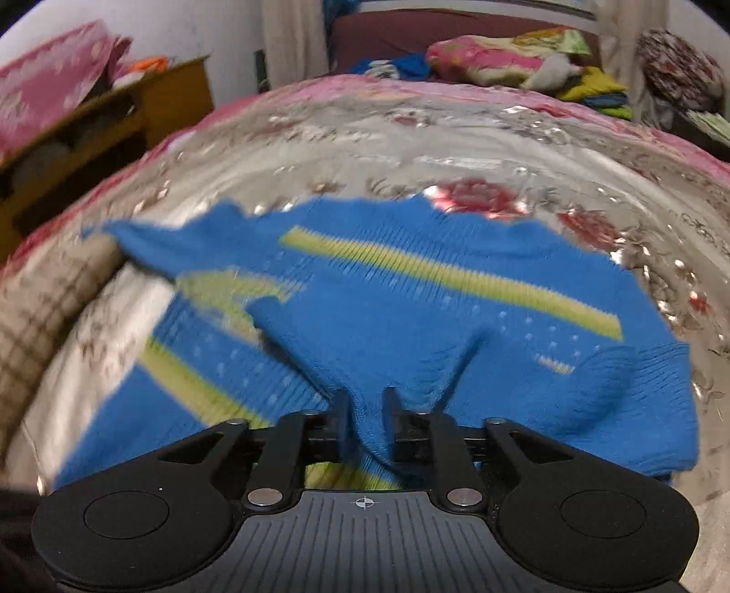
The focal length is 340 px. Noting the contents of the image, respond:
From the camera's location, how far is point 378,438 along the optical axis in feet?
0.45

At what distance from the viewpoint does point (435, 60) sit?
1.27 m

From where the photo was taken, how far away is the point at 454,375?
155mm

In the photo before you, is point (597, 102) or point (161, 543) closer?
point (161, 543)

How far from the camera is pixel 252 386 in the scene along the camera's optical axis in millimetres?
182

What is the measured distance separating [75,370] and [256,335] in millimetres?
175

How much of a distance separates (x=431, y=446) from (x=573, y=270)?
224 mm

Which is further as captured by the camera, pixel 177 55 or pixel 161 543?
pixel 177 55

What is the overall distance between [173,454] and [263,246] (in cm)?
22.6

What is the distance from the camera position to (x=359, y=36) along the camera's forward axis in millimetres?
1557

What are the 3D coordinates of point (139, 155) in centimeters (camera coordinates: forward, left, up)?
(100.6, 88.2, 62.6)

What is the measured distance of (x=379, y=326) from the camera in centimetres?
20.5

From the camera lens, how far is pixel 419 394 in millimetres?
145

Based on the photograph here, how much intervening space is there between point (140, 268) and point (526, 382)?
0.34m

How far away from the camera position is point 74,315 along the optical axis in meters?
0.24

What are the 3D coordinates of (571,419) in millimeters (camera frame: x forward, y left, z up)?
(142, -102, -52)

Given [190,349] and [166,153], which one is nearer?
[190,349]

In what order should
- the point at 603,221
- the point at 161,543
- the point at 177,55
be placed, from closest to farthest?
the point at 161,543
the point at 603,221
the point at 177,55

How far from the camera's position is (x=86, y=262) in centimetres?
25.6

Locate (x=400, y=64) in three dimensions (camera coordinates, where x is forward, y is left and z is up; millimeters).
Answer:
(1407, -176, 1296)

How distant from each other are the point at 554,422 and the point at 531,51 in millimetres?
1733

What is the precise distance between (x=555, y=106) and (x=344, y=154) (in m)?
0.64

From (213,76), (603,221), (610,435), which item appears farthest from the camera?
(213,76)
